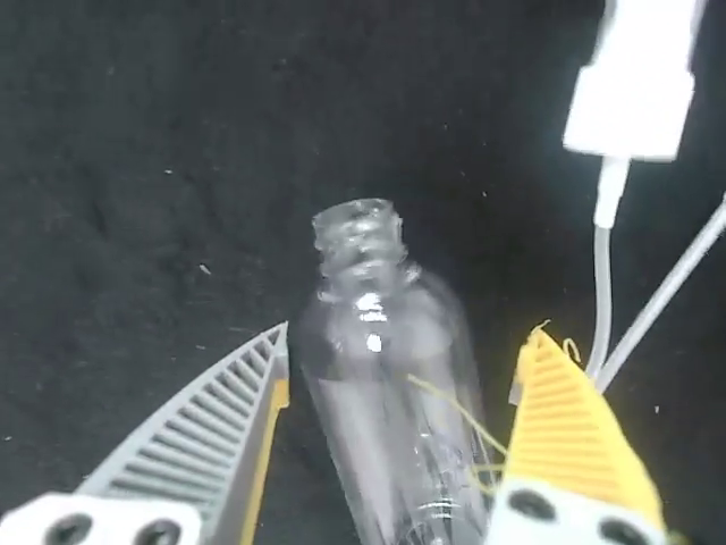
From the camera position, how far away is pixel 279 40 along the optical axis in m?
0.12

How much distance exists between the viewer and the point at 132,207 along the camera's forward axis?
0.464 feet

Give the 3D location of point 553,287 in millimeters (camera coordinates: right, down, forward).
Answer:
(56, 7, 143)

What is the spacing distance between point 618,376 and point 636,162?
0.206ft

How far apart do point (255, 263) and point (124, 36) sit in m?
0.07

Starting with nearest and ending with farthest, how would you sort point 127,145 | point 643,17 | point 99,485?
1. point 99,485
2. point 643,17
3. point 127,145

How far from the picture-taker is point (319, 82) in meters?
0.13

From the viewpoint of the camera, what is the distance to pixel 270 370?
0.11 meters

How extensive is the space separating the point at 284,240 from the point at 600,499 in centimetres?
9.5

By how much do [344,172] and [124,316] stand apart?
7.9 cm

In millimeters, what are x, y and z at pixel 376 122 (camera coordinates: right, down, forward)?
(7, -36, 130)

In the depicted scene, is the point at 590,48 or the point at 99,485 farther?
the point at 590,48

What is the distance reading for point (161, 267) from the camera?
5.80 inches

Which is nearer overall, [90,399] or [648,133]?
[648,133]

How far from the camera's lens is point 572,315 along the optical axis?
0.479 feet

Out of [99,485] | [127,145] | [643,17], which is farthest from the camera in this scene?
[127,145]

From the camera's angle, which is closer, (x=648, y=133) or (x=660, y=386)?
(x=648, y=133)

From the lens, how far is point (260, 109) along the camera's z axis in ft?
0.43

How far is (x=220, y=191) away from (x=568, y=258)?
96mm

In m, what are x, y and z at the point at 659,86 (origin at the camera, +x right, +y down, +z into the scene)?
(0.063, -0.036, 0.105)

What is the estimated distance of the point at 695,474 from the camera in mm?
164

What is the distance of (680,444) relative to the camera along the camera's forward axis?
0.16 meters

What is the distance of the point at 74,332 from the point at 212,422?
8.4 cm
